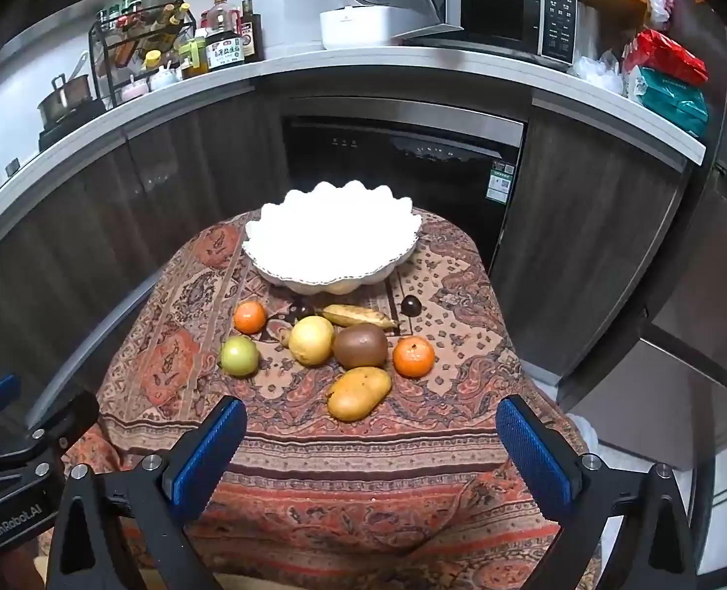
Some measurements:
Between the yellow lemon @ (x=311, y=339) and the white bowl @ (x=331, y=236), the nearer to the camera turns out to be the yellow lemon.
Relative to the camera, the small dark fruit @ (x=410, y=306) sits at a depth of 15.8in.
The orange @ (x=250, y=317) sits 15.1in from the camera.
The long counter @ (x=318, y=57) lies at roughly 19.3in from the camera.
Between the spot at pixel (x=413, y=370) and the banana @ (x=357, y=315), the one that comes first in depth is the spot at pixel (x=413, y=370).
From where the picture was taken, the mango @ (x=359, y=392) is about 11.7in away.
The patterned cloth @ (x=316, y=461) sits 10.7in from the camera.
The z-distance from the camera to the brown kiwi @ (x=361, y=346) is 12.9in.
